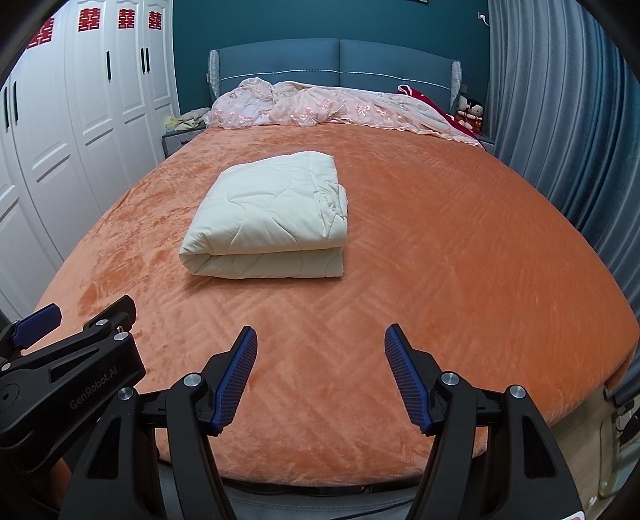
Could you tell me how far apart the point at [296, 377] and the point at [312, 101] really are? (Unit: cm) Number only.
144.6
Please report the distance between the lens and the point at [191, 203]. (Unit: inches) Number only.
22.2
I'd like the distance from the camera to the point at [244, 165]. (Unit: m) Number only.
0.485
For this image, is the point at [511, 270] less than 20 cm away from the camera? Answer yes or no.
No.
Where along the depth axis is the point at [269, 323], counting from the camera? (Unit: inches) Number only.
12.7
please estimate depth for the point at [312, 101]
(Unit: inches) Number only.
47.6
